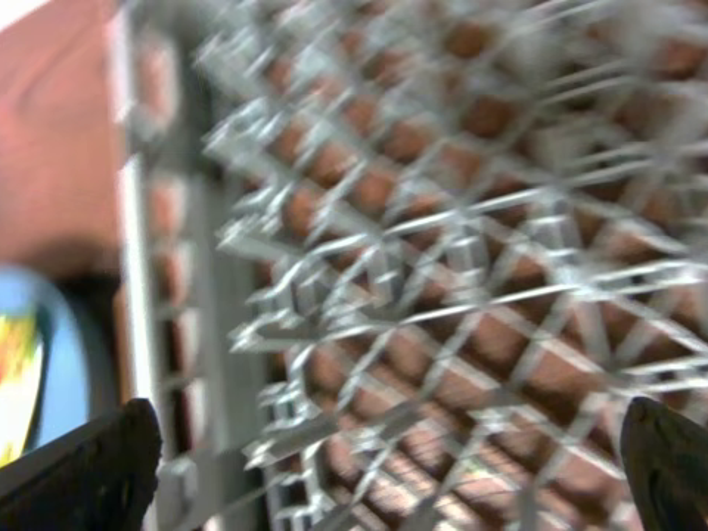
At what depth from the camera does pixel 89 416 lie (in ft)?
1.117

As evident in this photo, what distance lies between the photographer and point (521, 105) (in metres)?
0.280

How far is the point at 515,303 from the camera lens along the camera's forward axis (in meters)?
0.265

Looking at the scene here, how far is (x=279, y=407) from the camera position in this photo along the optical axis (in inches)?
12.04

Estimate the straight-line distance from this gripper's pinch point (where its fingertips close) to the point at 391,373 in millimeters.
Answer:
199

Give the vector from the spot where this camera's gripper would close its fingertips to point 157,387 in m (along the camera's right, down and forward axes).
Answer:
(-0.101, 0.025, 0.144)

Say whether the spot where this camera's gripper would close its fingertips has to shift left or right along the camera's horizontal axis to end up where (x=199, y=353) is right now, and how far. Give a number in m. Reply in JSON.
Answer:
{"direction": "left", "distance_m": 0.091}

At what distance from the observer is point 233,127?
13.78 inches

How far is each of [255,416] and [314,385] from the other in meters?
0.041

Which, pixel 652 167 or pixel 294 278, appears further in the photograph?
pixel 294 278

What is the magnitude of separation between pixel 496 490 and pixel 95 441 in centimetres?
24.2

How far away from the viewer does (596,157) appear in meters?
0.256

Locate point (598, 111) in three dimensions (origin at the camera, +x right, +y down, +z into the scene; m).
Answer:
(0.139, -0.088, 0.263)

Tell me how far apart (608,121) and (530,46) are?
0.066 m

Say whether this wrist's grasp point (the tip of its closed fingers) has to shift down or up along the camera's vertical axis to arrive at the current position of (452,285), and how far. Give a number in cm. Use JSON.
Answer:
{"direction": "up", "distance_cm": 2.3}

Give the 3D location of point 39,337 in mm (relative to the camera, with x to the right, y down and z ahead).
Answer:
(-247, 56, 389)

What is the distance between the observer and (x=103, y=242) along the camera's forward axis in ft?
1.293

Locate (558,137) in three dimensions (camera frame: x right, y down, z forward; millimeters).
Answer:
(118, -74, 268)

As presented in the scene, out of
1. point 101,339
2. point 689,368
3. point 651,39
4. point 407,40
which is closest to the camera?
point 689,368

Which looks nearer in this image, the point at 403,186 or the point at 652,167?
the point at 652,167

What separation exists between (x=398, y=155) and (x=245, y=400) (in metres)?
0.181

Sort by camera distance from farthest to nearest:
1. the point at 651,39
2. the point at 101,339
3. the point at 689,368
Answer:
the point at 101,339
the point at 651,39
the point at 689,368

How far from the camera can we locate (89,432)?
3.09 inches

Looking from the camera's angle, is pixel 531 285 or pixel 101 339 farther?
pixel 101 339

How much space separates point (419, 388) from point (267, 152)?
19.1cm

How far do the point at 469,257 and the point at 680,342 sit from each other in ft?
0.377

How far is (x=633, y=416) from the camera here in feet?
0.294
